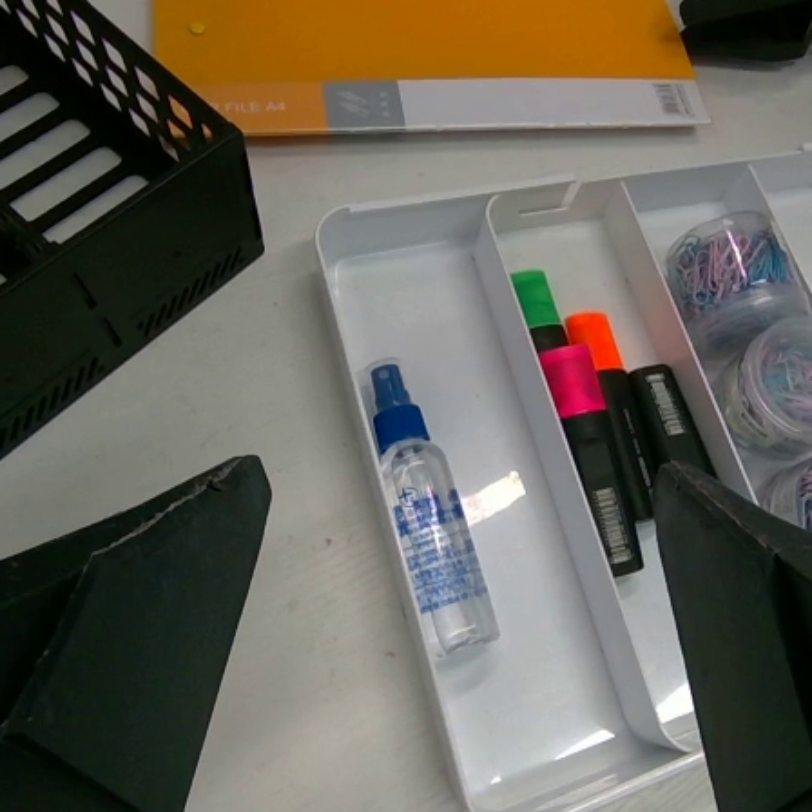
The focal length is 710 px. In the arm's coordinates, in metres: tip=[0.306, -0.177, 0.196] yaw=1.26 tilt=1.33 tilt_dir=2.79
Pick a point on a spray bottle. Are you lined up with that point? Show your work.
Spray bottle: pixel (428, 535)
Where the gripper would land if lowered vertically: (398, 595)
Offset right in the picture: about 0.011 m
Offset up in the picture: about 0.025 m
Picture right, in the arm's axes = (cos(yaw), sin(yaw)) = (cos(1.26), sin(1.26)) = (0.306, 0.952)
Picture up, in the arm's axes = (-sin(yaw), cos(yaw)) = (-0.952, 0.306)
Move = offset right * picture right + offset up * picture up = 0.011 * (0.306, 0.952) + 0.025 * (-0.952, 0.306) = (-0.020, 0.018) m
New position = tip + move = (0.306, -0.177) + (-0.020, 0.018) = (0.286, -0.159) m
Distance to move = sqrt((-0.020)^2 + 0.018^2) = 0.027 m
Lined up (within 0.02 m)? 0.027 >= 0.02, so no
